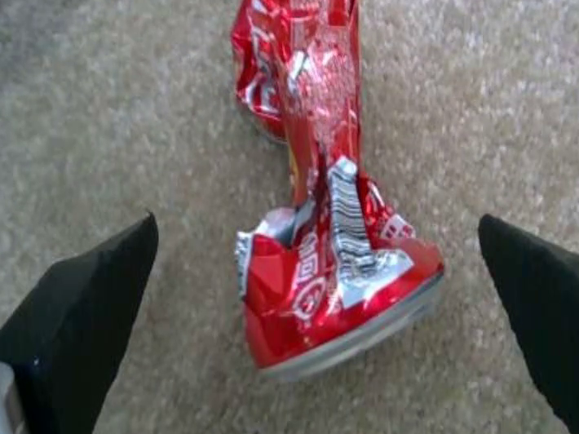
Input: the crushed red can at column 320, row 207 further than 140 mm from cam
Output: No
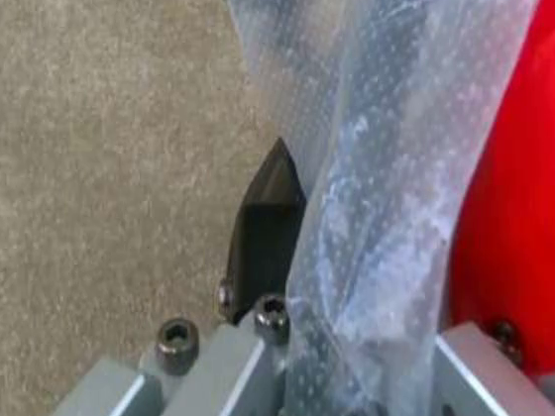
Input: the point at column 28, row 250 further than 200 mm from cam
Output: Yes
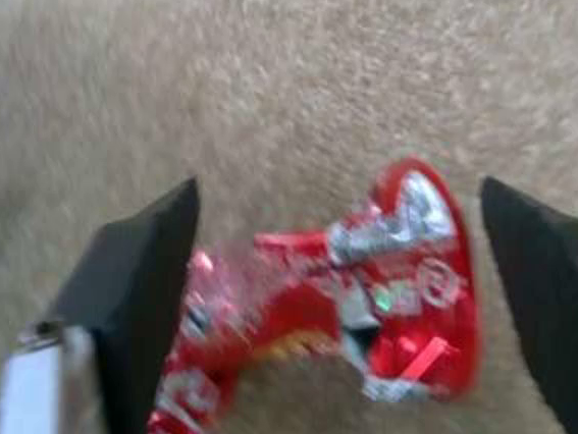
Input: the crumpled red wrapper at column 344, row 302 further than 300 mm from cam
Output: No
